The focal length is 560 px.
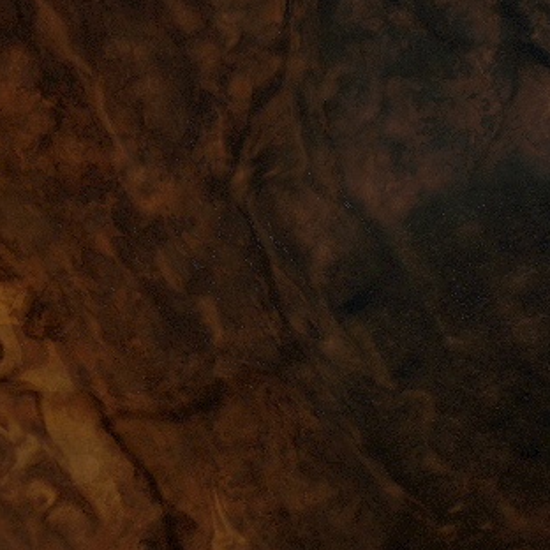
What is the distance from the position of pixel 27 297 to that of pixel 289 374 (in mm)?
1860

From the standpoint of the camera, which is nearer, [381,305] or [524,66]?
[381,305]

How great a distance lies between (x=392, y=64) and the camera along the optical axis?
257 inches

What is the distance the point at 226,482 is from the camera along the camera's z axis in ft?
8.05

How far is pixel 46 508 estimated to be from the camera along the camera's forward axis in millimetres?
2259

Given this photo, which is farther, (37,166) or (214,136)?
(214,136)

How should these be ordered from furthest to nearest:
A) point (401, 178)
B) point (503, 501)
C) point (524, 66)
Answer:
point (401, 178) → point (524, 66) → point (503, 501)

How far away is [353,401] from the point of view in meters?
3.86

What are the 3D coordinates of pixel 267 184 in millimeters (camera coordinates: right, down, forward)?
(-71, -749, 5061)

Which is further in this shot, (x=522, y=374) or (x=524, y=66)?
(x=524, y=66)

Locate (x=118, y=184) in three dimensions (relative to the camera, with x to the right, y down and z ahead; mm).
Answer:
(-921, -508, 3439)

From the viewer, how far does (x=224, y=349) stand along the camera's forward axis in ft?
11.3

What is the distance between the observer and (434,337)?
4320 mm

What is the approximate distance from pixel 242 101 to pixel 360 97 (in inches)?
91.9

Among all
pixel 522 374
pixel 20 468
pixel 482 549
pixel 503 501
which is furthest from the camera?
pixel 522 374

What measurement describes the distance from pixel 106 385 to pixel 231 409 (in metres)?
0.69

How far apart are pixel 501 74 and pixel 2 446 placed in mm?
5901

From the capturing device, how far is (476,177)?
6.62m

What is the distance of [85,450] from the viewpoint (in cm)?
233

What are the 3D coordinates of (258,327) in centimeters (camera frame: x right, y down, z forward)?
(-12, 39, 395)

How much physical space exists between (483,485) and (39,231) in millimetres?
2555

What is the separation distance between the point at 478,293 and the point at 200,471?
301 centimetres

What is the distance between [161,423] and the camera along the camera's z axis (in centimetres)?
254
